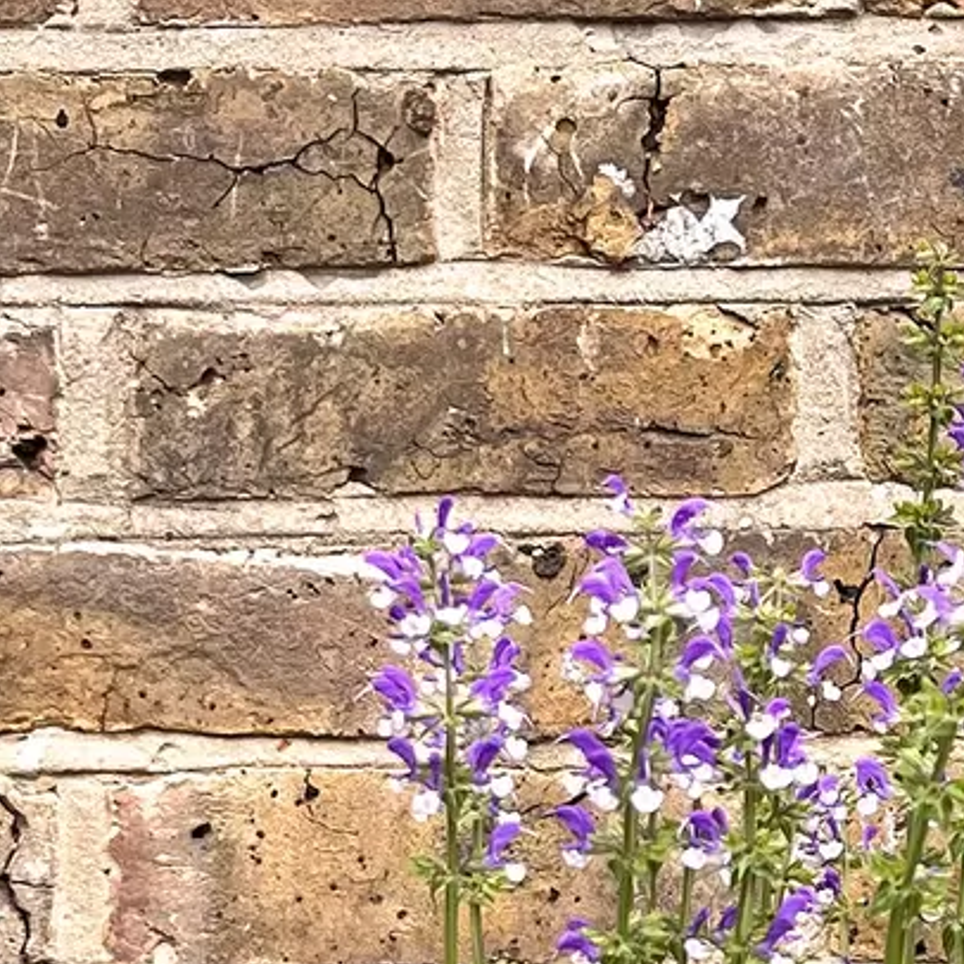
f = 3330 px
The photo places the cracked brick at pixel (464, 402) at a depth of 1094 mm.
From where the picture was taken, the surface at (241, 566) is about 1095 mm away.
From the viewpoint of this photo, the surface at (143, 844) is 1093 mm away.
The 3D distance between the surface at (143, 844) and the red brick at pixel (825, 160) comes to 318 mm.
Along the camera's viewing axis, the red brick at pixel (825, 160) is 1095 mm out.
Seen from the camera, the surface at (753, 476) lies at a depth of 1096 mm.
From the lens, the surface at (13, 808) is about 1092 mm away.
